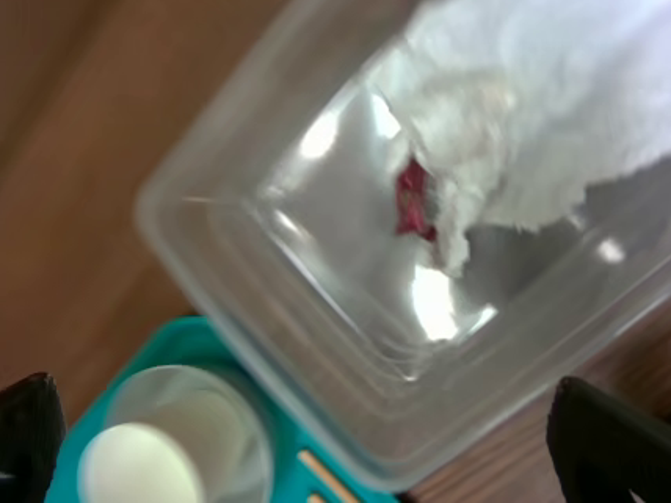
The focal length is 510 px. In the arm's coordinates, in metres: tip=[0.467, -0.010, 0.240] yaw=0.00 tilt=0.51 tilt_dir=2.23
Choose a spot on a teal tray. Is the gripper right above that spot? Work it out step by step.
Teal tray: pixel (187, 345)
Going straight down, the gripper lands at: (427, 263)
Gap right in the picture ≈ -0.172 m
Gap up in the picture ≈ -0.069 m
Picture right, in the arm's axes = (cos(yaw), sin(yaw)) = (cos(0.00), sin(0.00)) = (1.000, 0.000)
Picture up, in the arm's axes = (-sin(yaw), cos(yaw)) = (0.000, 1.000)
Move = gap right × picture right + gap up × picture up = -0.172 × (1.000, 0.000) + (-0.069) × (0.000, 1.000) = (-0.172, -0.069) m
Goal = tip + move = (0.467, -0.010) + (-0.172, -0.069) = (0.295, -0.079) m
Length of the move = √((-0.172)² + (-0.069)²) = 0.185 m
Lined up (within 0.02 m)? 0.185 ≥ 0.02, so no
